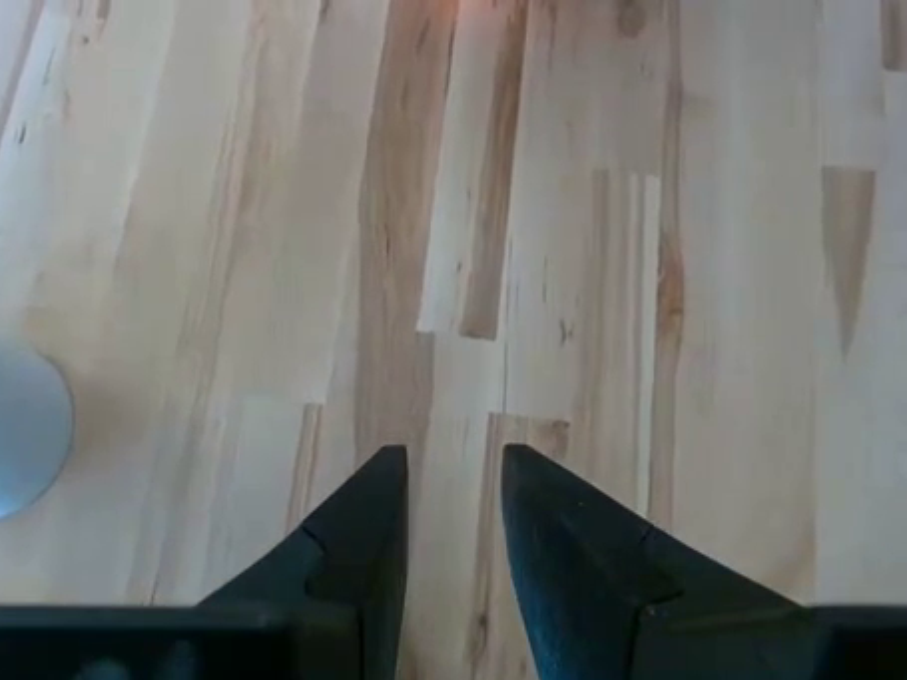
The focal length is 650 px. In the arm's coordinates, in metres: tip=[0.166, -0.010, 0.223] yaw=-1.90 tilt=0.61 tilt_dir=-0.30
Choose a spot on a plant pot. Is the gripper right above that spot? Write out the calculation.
Plant pot: pixel (2, 471)
Spot straight below the gripper: (434, 520)
Offset right in the image: about -0.203 m
Offset up in the image: about 0.021 m
Image right, in the arm's axes = (cos(yaw), sin(yaw)) = (cos(-1.90), sin(-1.90)) = (-0.323, -0.946)
Image up, in the arm's axes = (-sin(yaw), cos(yaw)) = (0.946, -0.323)
Move = offset right * image right + offset up * image up = -0.203 * (-0.323, -0.946) + 0.021 * (0.946, -0.323) = (0.085, 0.185) m
Target = tip + move = (0.166, -0.010) + (0.085, 0.185) = (0.251, 0.175) m
Length of the move = sqrt(0.085^2 + 0.185^2) = 0.204 m
Lined up (within 0.02 m)? 0.204 >= 0.02, so no
